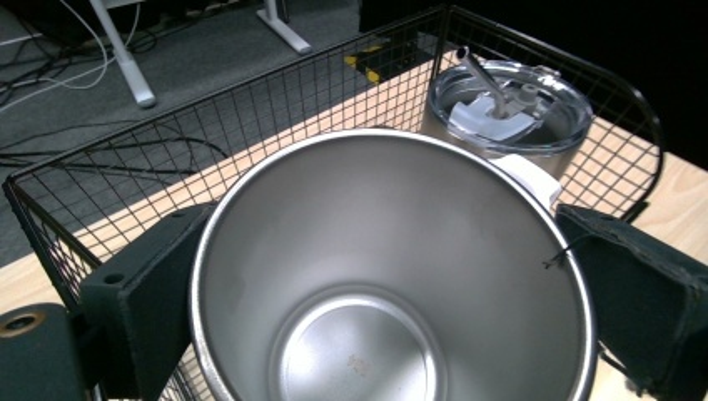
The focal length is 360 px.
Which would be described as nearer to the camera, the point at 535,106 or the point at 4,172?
the point at 535,106

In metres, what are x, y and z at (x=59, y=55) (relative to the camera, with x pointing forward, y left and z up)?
(1.628, 1.336, 0.656)

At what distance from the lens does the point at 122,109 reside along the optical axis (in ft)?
4.680

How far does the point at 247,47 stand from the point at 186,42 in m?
0.315

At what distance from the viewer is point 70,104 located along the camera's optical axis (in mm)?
1438

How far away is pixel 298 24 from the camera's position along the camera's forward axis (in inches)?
76.88

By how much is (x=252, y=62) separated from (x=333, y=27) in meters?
0.520

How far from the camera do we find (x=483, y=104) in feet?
0.622

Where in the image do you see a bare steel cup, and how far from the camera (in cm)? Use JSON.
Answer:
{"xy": [393, 276], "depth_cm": 11.0}

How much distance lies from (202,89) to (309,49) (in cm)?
53.9

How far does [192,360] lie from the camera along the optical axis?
10.75 inches

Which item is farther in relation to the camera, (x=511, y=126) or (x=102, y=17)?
(x=102, y=17)

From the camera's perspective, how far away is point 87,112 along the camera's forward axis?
55.40 inches

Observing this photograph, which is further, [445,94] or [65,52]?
[65,52]

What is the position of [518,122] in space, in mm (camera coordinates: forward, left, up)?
(185, -84, 40)

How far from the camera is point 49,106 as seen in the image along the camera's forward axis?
1429mm

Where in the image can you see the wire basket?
[152,167]

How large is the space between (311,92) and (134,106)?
2.329 ft

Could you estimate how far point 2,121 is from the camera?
1.364 m
